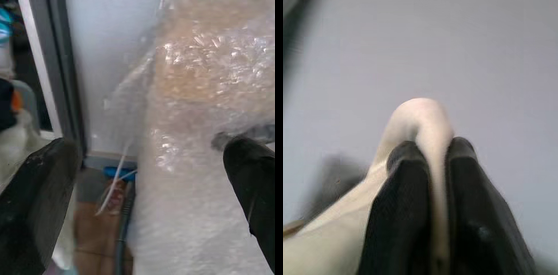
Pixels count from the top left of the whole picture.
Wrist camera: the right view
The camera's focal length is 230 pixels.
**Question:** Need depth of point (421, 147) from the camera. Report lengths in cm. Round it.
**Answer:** It's about 8 cm away.

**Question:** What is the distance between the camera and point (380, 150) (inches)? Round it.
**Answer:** Its depth is about 5 in.

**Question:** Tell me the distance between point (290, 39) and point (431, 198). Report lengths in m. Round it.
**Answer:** ~1.00 m

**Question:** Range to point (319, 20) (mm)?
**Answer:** 833 mm, roughly.

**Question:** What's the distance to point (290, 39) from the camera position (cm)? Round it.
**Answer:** I'd estimate 84 cm.

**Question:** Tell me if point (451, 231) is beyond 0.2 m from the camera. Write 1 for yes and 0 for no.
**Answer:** 0

